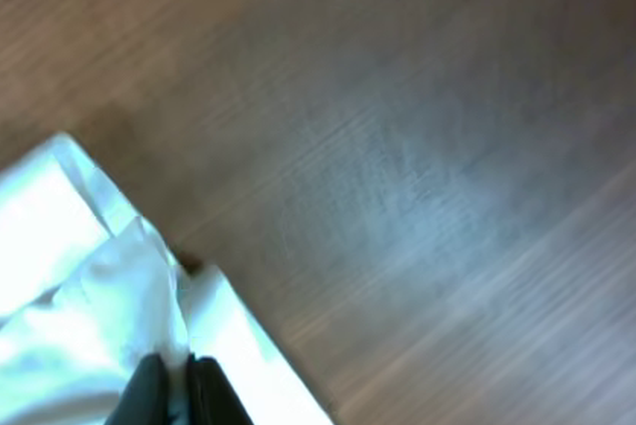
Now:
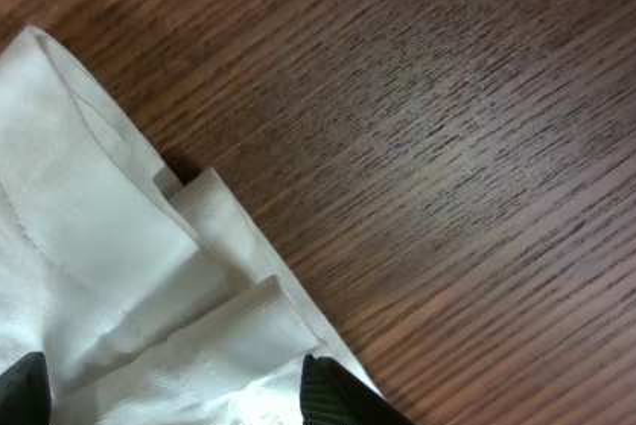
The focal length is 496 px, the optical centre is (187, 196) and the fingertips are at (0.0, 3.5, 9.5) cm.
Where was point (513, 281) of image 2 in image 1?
[454, 346]
